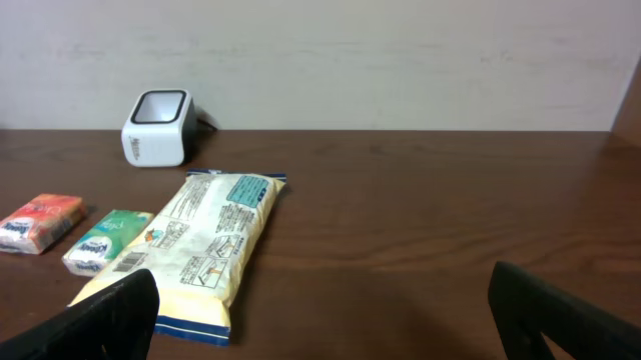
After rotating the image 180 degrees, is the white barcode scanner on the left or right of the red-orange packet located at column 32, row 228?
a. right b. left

b. left

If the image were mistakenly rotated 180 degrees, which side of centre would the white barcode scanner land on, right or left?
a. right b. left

a. right

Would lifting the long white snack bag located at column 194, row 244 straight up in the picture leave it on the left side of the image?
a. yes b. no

a. yes

